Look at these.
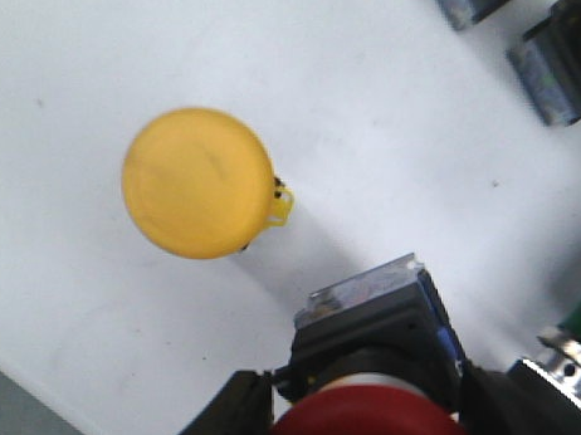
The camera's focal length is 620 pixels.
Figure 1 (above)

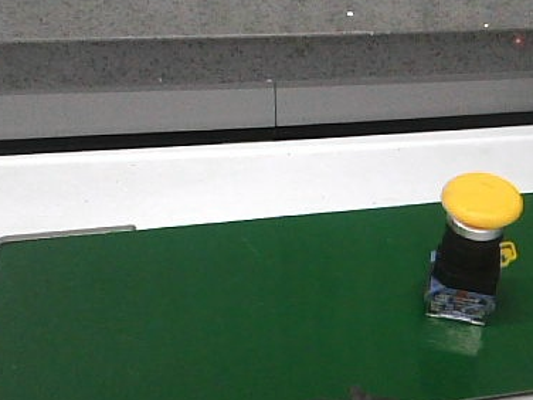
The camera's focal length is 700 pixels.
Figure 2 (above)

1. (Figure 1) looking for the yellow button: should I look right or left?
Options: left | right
left
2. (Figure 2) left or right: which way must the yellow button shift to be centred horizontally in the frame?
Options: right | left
left
